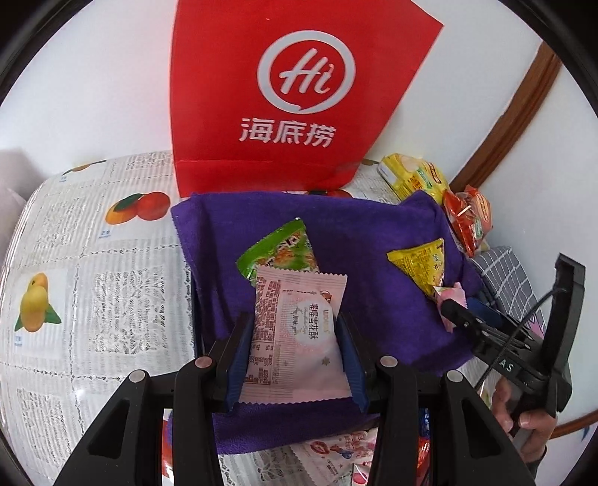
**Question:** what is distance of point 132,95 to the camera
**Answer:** The range from the camera to point 132,95 is 178 mm.

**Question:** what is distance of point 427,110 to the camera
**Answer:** The range from the camera to point 427,110 is 317 mm.

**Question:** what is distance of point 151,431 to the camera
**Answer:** The range from the camera to point 151,431 is 47 mm.

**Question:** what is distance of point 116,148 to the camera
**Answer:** The range from the camera to point 116,148 is 231 mm.

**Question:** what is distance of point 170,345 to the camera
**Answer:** The range from the camera to point 170,345 is 152 mm.

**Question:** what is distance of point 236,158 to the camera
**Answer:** The range from the camera to point 236,158 is 212 mm.

